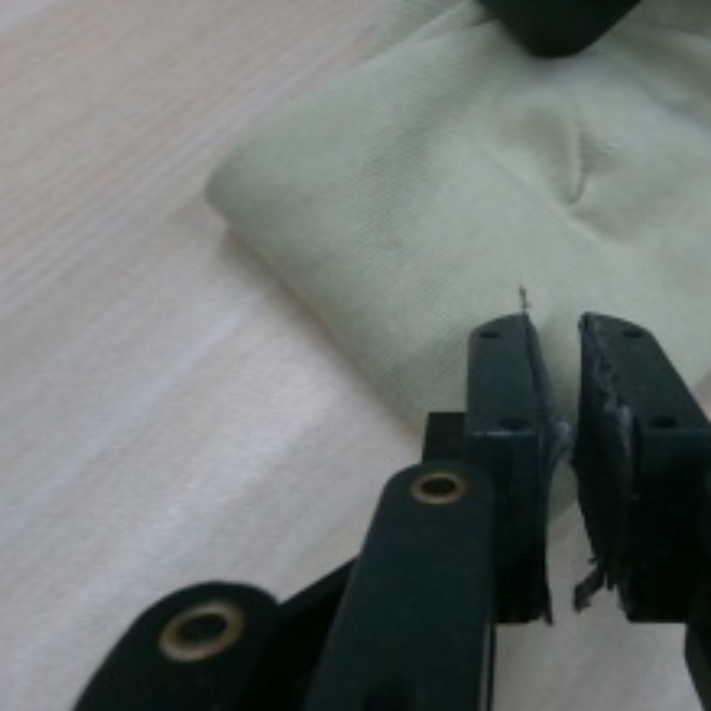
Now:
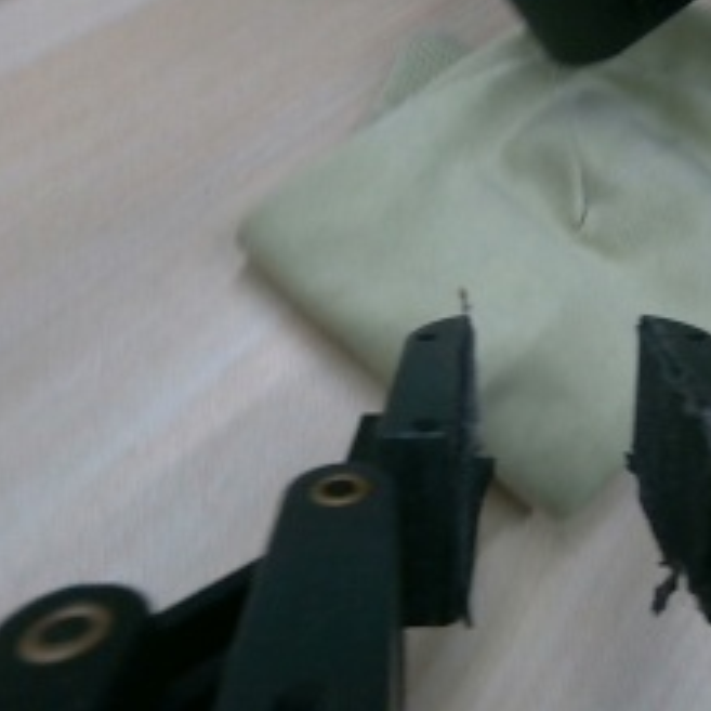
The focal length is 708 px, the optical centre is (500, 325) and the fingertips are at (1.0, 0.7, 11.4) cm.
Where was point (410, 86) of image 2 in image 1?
[397, 33]
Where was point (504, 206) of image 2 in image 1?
[493, 175]
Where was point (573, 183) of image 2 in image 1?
[569, 151]
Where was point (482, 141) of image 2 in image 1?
[471, 100]
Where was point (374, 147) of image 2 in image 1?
[357, 98]
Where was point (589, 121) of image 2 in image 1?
[589, 82]
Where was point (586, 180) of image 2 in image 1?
[584, 148]
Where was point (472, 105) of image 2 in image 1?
[464, 58]
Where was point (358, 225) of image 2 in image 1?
[333, 192]
